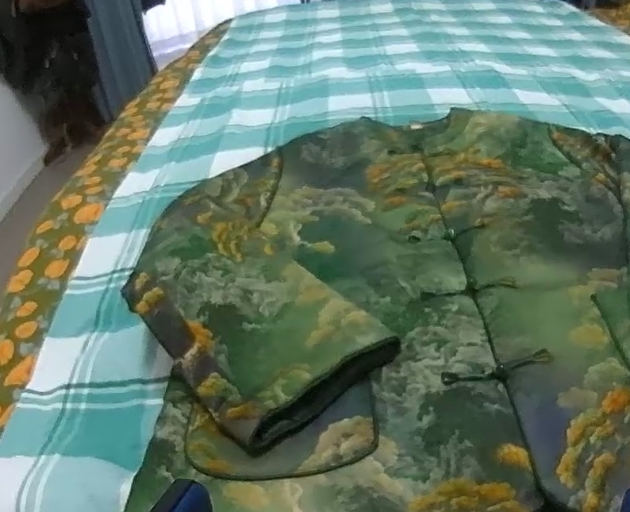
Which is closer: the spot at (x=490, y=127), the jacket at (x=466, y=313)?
It looks like the jacket at (x=466, y=313) is nearer.

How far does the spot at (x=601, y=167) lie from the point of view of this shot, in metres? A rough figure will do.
Roughly 0.54 m from the viewpoint.

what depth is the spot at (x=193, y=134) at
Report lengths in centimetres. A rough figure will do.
84 cm, roughly.

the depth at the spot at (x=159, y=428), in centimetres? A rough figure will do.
34 cm, roughly.

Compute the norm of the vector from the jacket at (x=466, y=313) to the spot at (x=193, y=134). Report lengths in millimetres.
roughly 625 mm

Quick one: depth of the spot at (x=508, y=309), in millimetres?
It's roughly 377 mm from the lens.

